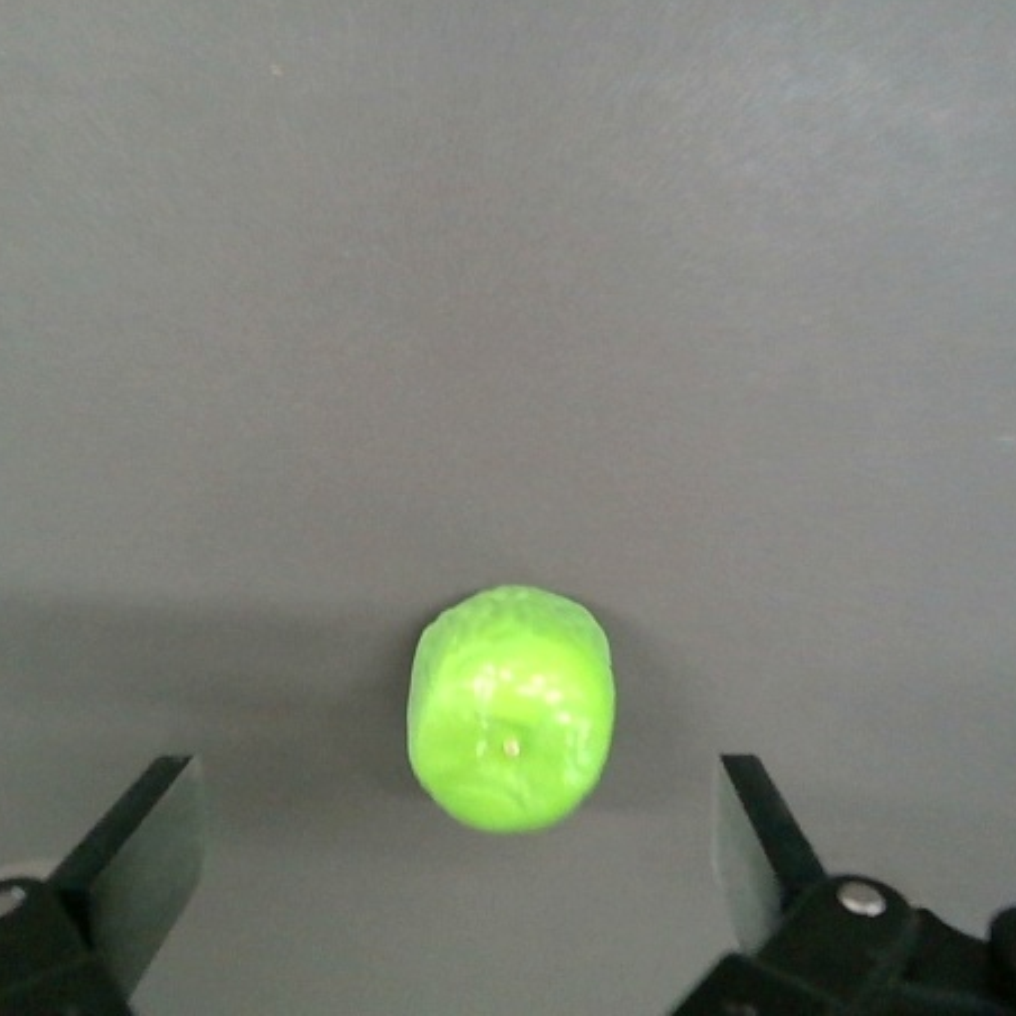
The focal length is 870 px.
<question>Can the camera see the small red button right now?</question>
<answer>No</answer>
